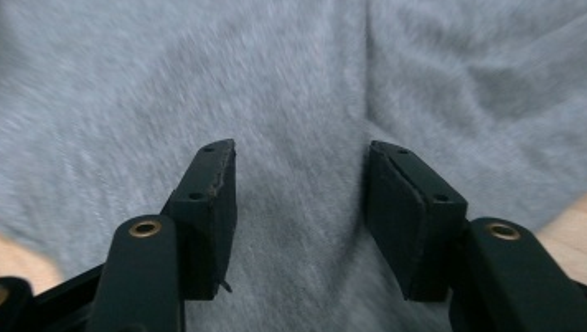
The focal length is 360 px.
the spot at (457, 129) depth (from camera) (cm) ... 12.5
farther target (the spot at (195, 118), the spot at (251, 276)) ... spot at (195, 118)
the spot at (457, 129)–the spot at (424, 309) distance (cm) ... 6.5
